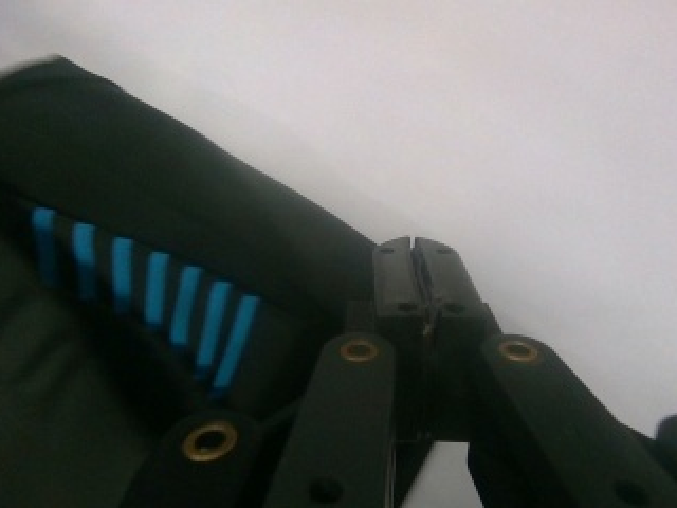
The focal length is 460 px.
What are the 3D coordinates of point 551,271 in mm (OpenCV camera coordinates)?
(70, 6, 148)

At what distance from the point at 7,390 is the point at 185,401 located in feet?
0.13

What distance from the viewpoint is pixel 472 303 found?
3.16 inches

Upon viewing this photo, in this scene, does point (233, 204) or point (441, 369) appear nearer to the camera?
point (441, 369)

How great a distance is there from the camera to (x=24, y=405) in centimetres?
10.6

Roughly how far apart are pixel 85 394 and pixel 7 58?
0.19 meters

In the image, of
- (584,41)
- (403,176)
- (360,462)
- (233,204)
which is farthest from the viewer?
(584,41)

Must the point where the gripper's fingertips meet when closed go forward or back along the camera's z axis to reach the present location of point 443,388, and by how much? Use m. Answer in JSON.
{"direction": "back", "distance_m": 0.033}

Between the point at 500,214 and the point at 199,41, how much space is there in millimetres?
157

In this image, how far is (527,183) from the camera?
16.5 cm

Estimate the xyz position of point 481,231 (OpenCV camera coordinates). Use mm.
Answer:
(49, -8, 156)

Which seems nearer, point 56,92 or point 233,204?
point 233,204

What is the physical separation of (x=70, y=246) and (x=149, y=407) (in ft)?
0.18

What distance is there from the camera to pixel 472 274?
0.15 meters

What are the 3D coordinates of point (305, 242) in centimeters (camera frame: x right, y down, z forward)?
(-0.9, -0.3, 13.1)

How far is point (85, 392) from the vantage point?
0.11 m

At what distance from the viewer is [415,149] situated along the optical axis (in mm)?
176

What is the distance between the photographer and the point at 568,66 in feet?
0.64

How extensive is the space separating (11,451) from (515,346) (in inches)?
4.13

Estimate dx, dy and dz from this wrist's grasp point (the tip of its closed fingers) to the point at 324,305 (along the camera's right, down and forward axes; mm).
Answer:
(-19, 7, 8)

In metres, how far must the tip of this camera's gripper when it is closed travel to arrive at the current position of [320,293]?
0.02

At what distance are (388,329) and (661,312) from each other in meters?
0.11

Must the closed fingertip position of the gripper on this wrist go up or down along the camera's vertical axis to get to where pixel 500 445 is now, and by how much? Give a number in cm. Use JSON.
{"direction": "down", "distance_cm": 2.0}

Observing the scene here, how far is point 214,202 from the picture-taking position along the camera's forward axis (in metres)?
0.14

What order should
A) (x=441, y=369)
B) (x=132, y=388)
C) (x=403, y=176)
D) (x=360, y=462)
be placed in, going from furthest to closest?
(x=403, y=176) > (x=132, y=388) > (x=441, y=369) > (x=360, y=462)

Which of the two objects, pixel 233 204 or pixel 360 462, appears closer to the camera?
pixel 360 462

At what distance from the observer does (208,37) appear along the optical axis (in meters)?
0.22
